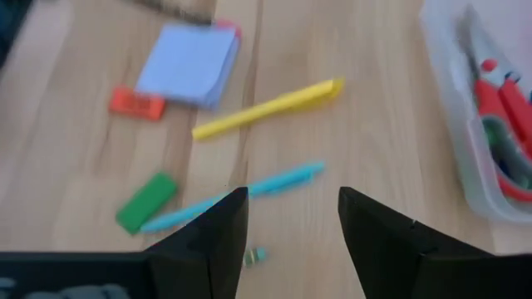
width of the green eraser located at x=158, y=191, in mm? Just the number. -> 22
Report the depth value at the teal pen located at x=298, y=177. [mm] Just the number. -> 208
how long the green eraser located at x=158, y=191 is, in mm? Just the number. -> 48
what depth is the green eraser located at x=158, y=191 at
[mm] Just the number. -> 202
